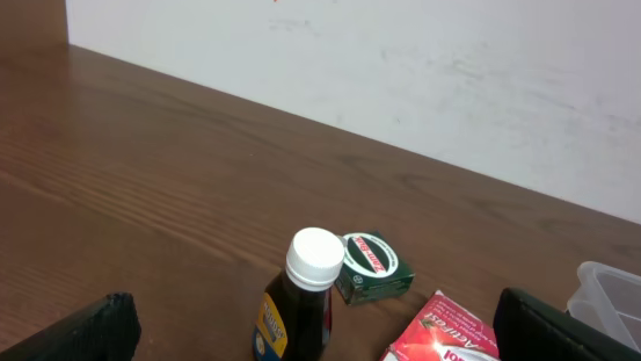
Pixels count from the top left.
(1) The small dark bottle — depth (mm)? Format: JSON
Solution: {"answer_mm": 208}
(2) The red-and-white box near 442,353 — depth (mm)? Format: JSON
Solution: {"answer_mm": 255}
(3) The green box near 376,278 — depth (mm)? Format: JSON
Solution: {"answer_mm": 314}
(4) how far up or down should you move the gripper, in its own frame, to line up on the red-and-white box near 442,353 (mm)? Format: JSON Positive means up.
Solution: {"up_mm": -148}
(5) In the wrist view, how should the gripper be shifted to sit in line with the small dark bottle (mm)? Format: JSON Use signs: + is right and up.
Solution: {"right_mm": -7, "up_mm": -91}
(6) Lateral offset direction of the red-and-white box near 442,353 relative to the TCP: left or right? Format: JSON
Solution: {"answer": "right"}
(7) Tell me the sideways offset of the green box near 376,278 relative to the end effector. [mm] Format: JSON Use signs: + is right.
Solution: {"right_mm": 58}
